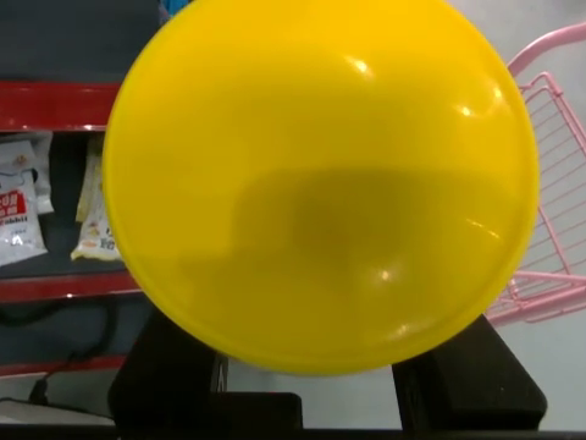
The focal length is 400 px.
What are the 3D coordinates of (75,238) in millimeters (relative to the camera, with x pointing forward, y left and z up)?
(676, 383, -34)

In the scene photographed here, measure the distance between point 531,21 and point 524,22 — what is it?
0.140ft

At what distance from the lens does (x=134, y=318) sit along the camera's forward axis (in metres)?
1.021

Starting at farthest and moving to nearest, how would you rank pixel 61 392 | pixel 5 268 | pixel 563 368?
pixel 563 368, pixel 61 392, pixel 5 268

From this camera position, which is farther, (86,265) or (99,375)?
(99,375)

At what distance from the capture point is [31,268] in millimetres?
641

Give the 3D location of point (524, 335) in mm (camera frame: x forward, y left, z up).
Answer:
(1332, -750, -376)

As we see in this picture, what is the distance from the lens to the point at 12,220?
0.636 m

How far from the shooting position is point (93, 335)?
3.240 ft

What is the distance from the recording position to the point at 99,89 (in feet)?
1.039

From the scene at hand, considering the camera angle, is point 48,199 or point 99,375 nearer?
point 48,199

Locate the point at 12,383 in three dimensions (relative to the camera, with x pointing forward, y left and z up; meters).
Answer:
(0.956, 0.705, -0.411)

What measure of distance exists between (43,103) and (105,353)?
0.843m

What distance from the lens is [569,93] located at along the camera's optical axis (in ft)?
6.656

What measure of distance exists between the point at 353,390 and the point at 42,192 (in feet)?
3.232

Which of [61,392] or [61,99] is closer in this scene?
[61,99]

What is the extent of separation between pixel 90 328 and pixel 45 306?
0.427 feet

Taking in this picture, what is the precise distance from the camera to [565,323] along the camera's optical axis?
1380 millimetres

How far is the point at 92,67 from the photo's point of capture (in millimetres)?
319

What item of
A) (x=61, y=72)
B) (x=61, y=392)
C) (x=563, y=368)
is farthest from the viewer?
(x=563, y=368)

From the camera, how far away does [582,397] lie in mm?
1291

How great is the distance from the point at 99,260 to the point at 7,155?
24.7cm

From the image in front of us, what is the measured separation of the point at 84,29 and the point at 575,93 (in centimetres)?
237.7
